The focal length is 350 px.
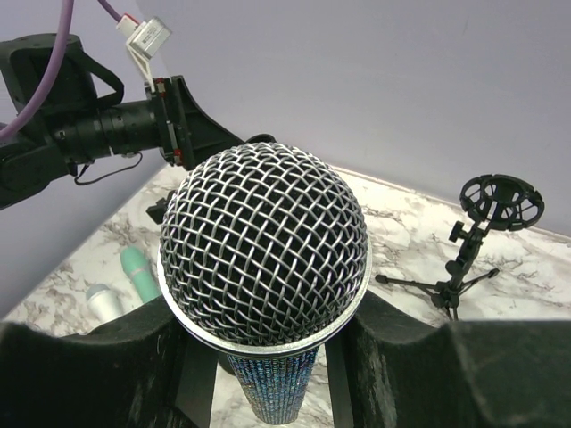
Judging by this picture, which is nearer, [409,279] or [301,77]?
[409,279]

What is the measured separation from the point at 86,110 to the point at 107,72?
0.148 ft

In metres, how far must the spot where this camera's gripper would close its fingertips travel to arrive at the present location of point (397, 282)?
0.493

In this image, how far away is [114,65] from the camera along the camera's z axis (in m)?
0.748

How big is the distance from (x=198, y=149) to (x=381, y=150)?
1.382 feet

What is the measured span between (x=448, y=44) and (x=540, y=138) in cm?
20.0

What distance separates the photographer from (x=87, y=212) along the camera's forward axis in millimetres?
797

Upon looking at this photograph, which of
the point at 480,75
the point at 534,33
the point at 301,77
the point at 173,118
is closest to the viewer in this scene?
the point at 173,118

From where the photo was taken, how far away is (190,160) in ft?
1.297

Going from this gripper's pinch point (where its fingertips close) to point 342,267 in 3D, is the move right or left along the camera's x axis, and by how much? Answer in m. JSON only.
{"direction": "right", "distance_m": 0.018}

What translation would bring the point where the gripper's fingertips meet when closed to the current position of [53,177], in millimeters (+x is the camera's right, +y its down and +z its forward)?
(-232, -58, 203)

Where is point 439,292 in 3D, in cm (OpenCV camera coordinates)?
(22.6, 11.5, 52.1)

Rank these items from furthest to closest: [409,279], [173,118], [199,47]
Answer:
[199,47] → [409,279] → [173,118]

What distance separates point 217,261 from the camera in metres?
0.072

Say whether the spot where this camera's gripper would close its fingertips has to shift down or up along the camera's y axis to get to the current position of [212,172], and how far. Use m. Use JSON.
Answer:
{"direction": "up", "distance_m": 0.029}

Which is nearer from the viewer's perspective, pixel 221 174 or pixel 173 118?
pixel 221 174

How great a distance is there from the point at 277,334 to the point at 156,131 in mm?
373

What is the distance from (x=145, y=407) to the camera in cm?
6.7

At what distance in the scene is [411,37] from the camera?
514 mm

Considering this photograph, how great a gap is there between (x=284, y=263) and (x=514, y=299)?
61.3 cm

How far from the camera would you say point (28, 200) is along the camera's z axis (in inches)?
26.78

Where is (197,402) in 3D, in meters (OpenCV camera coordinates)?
(-0.026, 0.054, 0.101)

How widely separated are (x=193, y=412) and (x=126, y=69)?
848 millimetres

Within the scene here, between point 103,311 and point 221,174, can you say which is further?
point 103,311

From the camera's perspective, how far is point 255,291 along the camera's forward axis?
0.236 feet

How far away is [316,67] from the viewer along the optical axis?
0.640 metres

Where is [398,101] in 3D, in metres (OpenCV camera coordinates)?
(0.191, -0.198, 0.603)
